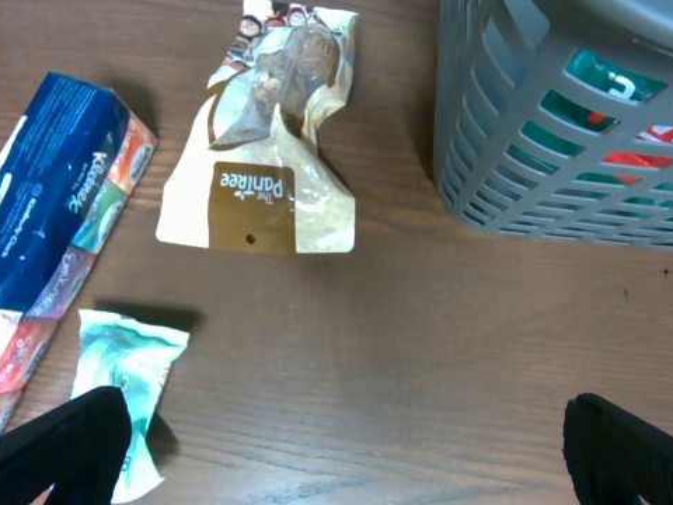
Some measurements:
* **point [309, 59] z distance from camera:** 34.9 centimetres
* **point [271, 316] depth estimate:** 34.6 centimetres
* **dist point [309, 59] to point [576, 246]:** 25.7 centimetres
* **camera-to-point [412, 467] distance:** 32.0 centimetres
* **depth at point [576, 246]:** 35.8 centimetres
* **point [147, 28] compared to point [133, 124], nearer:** point [133, 124]
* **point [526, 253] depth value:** 35.7 centimetres
